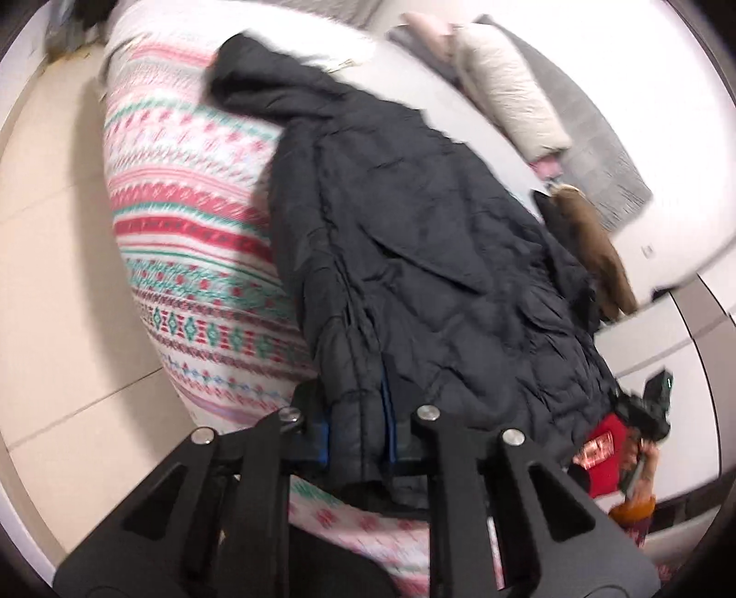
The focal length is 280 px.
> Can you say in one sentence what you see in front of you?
I see my gripper's fingers at the edge of a dark puffy jacket laid out on a bed with a colourful patterned cover, with pillows further back and a hand holding another black device on the right.
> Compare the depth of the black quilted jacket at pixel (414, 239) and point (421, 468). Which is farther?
The black quilted jacket at pixel (414, 239)
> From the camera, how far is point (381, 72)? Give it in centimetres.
64.4 cm
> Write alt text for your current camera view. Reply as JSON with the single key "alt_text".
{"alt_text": "A gripper holding the edge of a black quilted jacket spread over a bed with a striped, patterned cover."}
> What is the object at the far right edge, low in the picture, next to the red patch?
It is a hand holding a black gripper-like device.
